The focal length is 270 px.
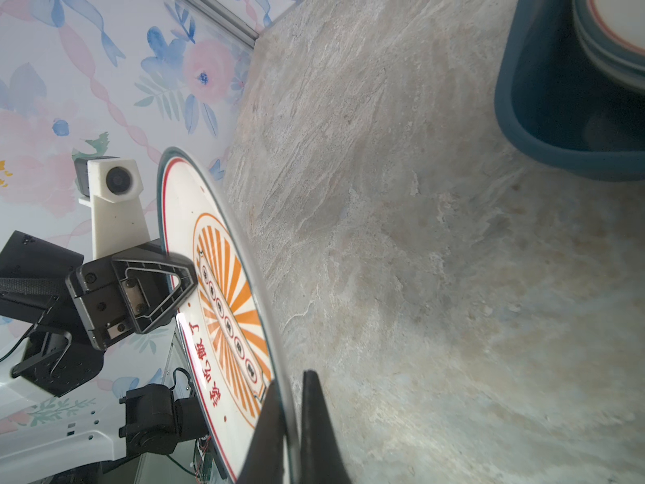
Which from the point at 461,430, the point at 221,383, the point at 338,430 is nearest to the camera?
the point at 221,383

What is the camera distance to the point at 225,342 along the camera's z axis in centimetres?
15.4

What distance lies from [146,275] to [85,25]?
61.5 cm

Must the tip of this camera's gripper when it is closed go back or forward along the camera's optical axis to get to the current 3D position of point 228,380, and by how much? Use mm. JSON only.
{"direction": "forward", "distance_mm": 65}

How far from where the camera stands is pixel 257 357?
11.7cm

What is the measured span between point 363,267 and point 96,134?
61.8 cm

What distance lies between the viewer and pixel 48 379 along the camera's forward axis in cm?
24.0

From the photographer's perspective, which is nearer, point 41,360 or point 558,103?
point 558,103

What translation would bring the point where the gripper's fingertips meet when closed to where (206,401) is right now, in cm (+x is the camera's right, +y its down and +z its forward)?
(-7.2, 5.8, 9.3)

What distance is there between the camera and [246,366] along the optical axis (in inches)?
5.20

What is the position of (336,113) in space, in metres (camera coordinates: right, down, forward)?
(0.016, -0.169, 0.390)

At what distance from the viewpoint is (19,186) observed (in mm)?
448

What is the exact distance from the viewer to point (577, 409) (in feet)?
0.607

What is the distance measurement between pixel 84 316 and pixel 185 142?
570 millimetres

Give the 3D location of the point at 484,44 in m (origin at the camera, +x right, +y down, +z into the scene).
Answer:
(0.142, -0.164, 0.265)

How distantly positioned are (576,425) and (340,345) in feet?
0.600

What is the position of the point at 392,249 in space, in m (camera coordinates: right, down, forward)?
(0.069, 0.007, 0.289)

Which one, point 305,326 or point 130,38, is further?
point 130,38

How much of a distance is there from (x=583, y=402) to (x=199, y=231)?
0.247 m

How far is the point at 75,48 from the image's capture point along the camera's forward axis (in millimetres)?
480

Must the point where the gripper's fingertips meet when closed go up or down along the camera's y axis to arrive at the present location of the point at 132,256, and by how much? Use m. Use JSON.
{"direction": "up", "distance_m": 0.040}

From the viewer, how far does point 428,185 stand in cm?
27.6

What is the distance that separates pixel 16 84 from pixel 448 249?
746 millimetres

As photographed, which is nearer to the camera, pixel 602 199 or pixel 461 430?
pixel 602 199

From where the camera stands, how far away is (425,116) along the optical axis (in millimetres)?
292

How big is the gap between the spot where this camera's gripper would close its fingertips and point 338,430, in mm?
242

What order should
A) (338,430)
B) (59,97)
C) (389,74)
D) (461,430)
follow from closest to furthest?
(461,430) → (338,430) → (389,74) → (59,97)
